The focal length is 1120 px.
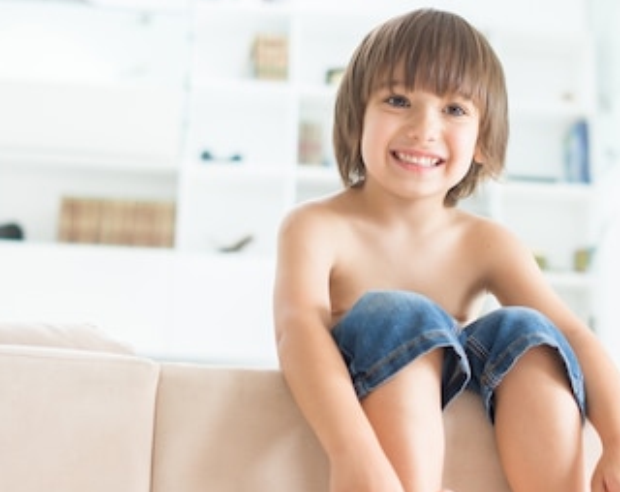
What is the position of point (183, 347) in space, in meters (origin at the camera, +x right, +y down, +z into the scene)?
(-0.53, 0.42, 4.62)

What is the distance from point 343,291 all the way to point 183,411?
1.16 feet

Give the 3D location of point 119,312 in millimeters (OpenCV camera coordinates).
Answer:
(-797, 279, 4635)

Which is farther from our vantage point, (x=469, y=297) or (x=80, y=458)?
(x=469, y=297)

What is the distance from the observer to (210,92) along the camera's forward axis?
198 inches

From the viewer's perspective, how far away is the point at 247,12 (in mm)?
5110

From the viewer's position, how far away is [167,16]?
4313 mm

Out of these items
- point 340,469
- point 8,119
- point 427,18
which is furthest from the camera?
point 8,119

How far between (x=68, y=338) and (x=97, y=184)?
13.0 ft

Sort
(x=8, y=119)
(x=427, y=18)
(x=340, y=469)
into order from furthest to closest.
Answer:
(x=8, y=119)
(x=427, y=18)
(x=340, y=469)

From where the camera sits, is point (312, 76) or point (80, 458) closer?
point (80, 458)

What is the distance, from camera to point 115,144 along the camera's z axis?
4.79 meters

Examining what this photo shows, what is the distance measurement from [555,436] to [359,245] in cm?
39

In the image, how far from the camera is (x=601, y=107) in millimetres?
5178

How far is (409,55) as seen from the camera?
4.57 feet

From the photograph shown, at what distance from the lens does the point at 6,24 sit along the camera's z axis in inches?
164

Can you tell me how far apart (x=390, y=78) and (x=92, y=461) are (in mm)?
645

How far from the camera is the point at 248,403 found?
1.07 metres

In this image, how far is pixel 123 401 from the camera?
1.03 meters

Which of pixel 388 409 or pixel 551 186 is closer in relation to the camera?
pixel 388 409

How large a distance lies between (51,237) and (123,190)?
386 mm

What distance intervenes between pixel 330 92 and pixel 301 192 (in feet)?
1.57

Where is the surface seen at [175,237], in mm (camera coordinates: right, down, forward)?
(-589, -38, 4861)
